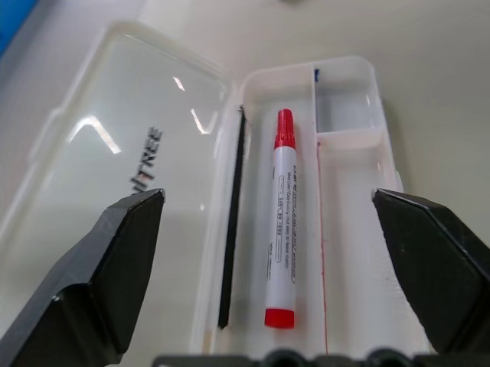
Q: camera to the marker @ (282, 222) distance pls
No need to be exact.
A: Around 17cm.
